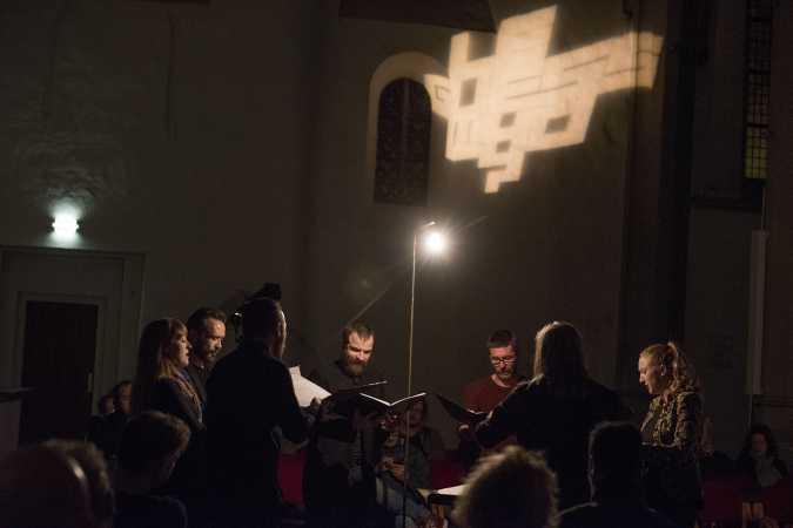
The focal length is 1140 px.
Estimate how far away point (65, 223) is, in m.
12.336
